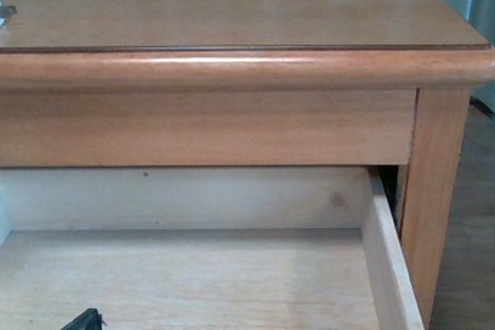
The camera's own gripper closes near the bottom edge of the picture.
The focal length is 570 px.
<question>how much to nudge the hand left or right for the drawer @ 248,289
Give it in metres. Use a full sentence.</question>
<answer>The lateral move that lines the hand up with the drawer @ 248,289 is 0.035 m to the left.</answer>
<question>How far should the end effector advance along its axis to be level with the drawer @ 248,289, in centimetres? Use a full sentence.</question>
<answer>The along-axis distance from the fingertips to the drawer @ 248,289 works out to 29.4 cm.</answer>
